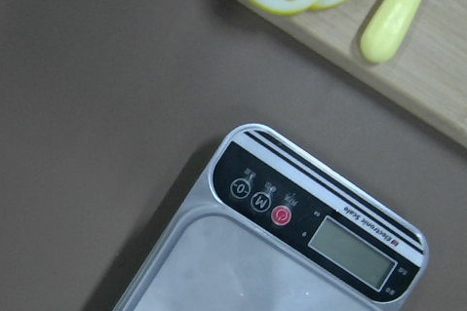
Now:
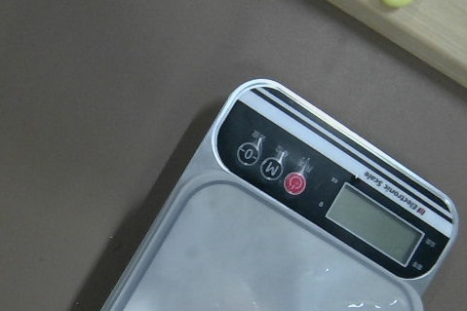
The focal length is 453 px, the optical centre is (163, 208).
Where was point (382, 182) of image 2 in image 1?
[360, 216]
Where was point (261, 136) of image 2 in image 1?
[252, 172]
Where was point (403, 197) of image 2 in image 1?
[378, 230]
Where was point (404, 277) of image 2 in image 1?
[377, 301]
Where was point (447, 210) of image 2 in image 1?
[419, 242]
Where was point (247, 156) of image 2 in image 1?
[239, 190]
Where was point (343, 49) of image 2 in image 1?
[330, 95]
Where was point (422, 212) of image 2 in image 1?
[396, 243]
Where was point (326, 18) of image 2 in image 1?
[315, 67]
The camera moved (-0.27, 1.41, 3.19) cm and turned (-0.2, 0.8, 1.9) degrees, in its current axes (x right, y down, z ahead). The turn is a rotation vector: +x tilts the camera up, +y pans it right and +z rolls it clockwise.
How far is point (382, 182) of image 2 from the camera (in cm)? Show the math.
Same point in image 1: (360, 216)
Lens distortion: small
Corrected for the turn = (360, 216) rotated by (0.2, -0.8, -1.9) degrees = (353, 208)
Disparity in x = 353 - 382 = -29 px
Pixels from centre = 353 - 163 = 190 px
Depth = (focal length * move right - pixels from centre * move ahead) / disparity = (453 * (-0.27) - 190 * 3.19) / (-29) = (-122.31 - 606.1) / (-29) = -728.41 / (-29) = 25.1 cm
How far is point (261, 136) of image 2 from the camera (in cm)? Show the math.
Same point in image 1: (252, 172)
Lens distortion: small
Corrected for the turn = (252, 172) rotated by (0.2, -0.8, -1.9) degrees = (244, 168)
Disparity in y = 168 - 136 = 32 px
Pixels from centre = 168 - 208 = -40 px
Depth = (focal length * move down - pixels from centre * move ahead) / disparity = (453 * 1.41 - (-40) * 3.19) / 32 = (638.73 - (-127.6)) / 32 = 766.33 / 32 = 23.9 cm
